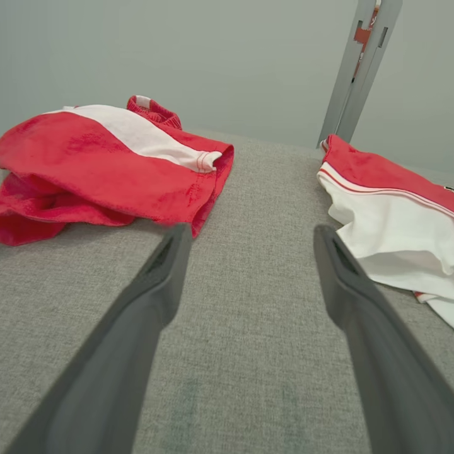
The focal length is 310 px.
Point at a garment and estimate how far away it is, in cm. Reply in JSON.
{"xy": [106, 164], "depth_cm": 24.4}
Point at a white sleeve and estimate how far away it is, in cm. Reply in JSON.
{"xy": [415, 250], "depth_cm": 20.6}
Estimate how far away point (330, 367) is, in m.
0.166
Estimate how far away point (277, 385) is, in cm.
15.6
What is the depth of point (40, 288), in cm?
18.2
